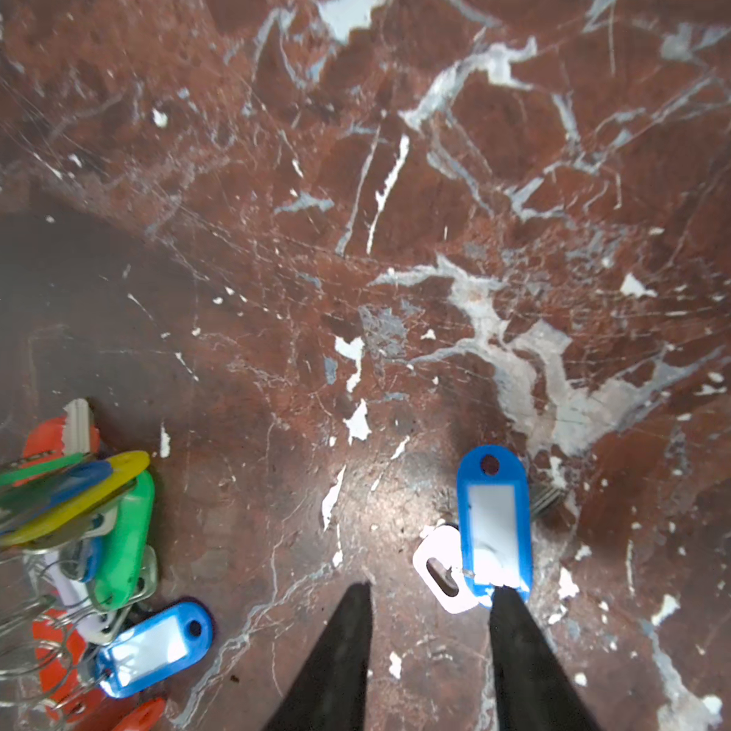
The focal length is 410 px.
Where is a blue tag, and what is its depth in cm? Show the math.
Pixel: (491, 473)
Edges: (459, 527), (530, 522)
Size in pixels = √((530 - 459)² + (527 - 522)²) = 71 px
Real size ≈ 2.2 cm
Distance = focal length · real size / size in pixels = 410 · 2.2 / 71 = 12.7 cm
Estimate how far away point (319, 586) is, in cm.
15.1
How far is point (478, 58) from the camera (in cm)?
12.2
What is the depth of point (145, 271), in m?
0.158
